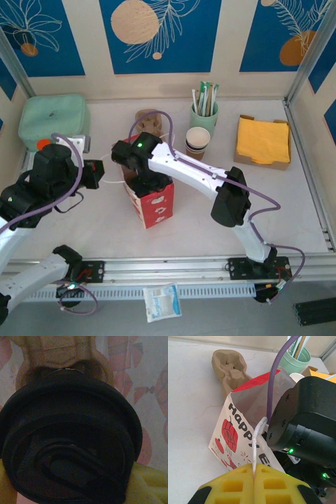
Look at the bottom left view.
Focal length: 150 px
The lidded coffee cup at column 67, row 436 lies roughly 0.034 m from the fingertips.
